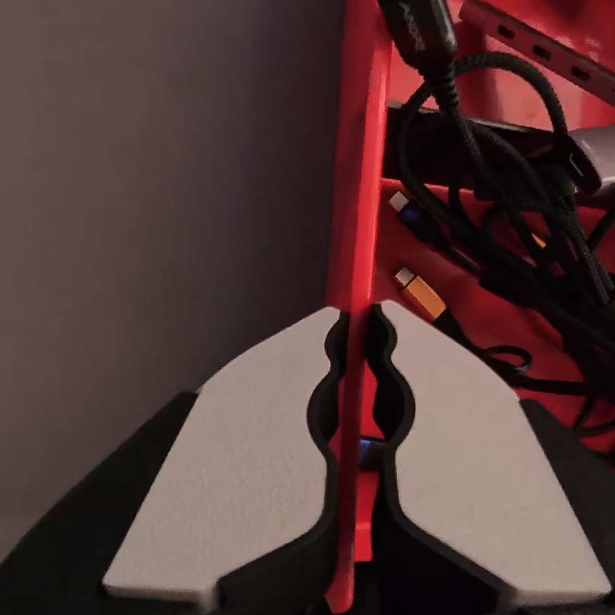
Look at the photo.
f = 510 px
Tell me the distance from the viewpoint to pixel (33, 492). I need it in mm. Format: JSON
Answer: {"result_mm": 208}
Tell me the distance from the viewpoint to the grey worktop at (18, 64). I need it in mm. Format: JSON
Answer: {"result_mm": 208}
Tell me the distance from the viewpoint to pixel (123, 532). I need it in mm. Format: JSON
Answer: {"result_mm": 71}
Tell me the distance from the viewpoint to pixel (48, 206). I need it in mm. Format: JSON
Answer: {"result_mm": 210}
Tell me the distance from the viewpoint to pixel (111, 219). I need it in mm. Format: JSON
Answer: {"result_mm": 213}
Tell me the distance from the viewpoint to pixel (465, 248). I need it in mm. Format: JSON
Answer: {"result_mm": 218}
